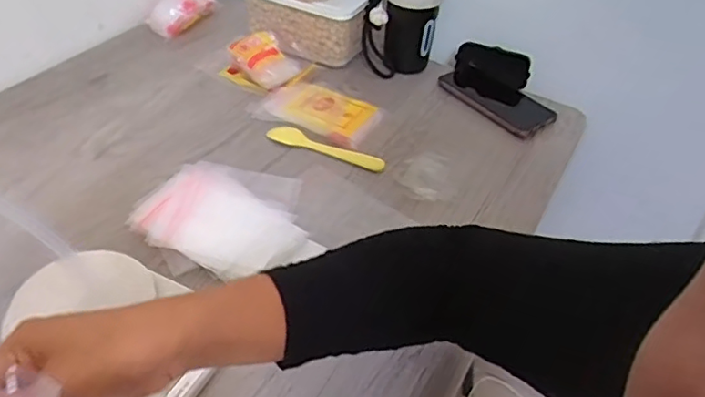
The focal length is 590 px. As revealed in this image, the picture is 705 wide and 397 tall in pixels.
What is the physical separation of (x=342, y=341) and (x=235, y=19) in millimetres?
709

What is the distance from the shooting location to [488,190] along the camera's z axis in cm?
72.7

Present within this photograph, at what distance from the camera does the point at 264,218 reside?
61.6cm

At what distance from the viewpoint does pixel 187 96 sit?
2.691 ft

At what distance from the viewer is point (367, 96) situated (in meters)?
0.818

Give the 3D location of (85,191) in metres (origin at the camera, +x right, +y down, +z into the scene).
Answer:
(-0.304, -0.008, 0.669)

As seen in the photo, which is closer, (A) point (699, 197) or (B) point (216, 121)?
(B) point (216, 121)

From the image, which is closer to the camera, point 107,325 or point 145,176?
point 107,325

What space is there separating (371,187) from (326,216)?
7.4cm

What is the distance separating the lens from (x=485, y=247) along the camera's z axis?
0.454 metres

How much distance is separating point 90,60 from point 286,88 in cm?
29.7

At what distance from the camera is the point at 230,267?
1.856ft

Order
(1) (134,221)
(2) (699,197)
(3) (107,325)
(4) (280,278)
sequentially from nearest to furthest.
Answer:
(3) (107,325)
(4) (280,278)
(1) (134,221)
(2) (699,197)

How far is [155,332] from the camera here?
33.7 centimetres

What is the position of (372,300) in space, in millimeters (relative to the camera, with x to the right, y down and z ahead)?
(15, 76, 442)

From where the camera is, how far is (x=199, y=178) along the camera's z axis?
64.9 centimetres

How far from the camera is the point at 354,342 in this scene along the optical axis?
1.438 ft

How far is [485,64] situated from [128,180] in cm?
53.6

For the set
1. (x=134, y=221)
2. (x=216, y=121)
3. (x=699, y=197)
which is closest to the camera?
(x=134, y=221)

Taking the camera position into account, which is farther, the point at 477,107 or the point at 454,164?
the point at 477,107

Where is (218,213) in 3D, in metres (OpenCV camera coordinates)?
(-0.139, 0.016, 0.607)

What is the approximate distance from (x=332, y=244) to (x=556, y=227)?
464mm

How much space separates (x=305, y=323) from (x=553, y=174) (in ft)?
1.485
